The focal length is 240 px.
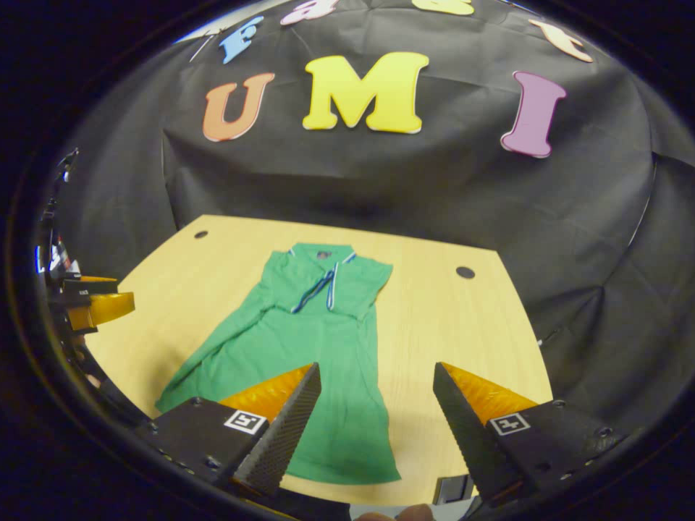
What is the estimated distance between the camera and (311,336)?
0.38 metres

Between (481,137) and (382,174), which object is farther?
(382,174)

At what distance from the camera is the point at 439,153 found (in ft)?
1.70

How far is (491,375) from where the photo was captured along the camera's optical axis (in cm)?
29.3

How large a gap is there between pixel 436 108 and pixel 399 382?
0.68m

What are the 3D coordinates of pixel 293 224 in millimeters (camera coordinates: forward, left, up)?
(766, 184, 137)

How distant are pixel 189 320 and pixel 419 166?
696mm

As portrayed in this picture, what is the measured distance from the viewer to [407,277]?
21.15 inches

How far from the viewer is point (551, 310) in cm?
54.3

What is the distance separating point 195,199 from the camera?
0.86 m

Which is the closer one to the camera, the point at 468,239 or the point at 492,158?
the point at 492,158

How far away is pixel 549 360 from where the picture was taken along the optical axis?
539mm

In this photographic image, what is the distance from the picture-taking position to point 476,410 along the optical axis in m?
0.07

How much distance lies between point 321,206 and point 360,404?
63.8cm

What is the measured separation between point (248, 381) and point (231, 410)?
28.3cm

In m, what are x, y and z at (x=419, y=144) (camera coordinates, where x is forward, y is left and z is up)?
(0.518, -0.176, 0.348)

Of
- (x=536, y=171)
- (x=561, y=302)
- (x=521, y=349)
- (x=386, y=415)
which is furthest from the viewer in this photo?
(x=561, y=302)

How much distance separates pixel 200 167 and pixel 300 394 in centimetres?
100.6

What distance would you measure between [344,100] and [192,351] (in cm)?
74.6

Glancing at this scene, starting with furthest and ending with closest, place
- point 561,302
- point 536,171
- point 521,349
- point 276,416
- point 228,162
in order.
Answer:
1. point 228,162
2. point 561,302
3. point 536,171
4. point 521,349
5. point 276,416

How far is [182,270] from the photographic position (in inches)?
20.59

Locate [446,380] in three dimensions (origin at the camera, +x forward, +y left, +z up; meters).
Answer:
(0.111, -0.056, -0.080)

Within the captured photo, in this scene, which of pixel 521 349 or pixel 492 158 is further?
pixel 492 158
